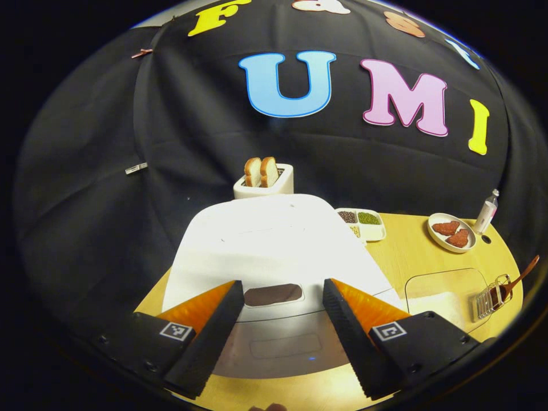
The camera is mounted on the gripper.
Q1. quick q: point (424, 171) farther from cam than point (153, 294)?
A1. yep

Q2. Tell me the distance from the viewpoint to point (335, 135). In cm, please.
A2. Looking through the camera, point (335, 135) is about 52.7 centimetres away.

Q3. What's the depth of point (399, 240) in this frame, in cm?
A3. From the lens, point (399, 240) is about 42.7 centimetres away.

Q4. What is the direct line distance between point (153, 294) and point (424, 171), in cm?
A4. The vector from point (153, 294) to point (424, 171) has a length of 92.8 centimetres.

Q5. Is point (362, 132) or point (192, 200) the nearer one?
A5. Of the two, point (362, 132) and point (192, 200), the one nearest the camera is point (362, 132).

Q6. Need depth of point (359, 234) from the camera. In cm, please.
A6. Point (359, 234) sits 45.1 centimetres from the camera.

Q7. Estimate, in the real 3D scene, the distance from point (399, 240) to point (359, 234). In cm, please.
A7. The direct distance between point (399, 240) and point (359, 234) works out to 13.3 centimetres.

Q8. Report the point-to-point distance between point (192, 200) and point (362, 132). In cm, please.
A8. The vector from point (192, 200) to point (362, 132) has a length of 73.1 centimetres.

